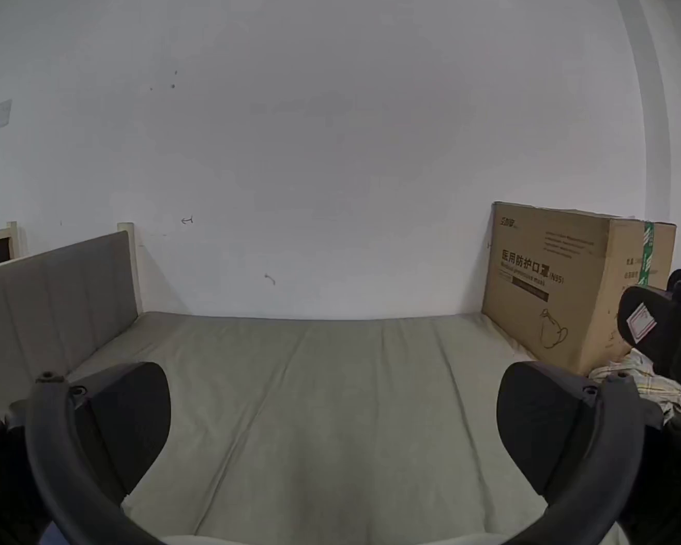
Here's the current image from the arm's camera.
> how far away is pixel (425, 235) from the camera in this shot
Its depth is about 113.6 centimeters.
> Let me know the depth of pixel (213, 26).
80.2 centimeters from the camera.
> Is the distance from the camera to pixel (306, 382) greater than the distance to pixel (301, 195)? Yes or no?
No.
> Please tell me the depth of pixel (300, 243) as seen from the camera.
That's 109.4 centimeters.
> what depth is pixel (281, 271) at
It's 111.6 centimeters away.
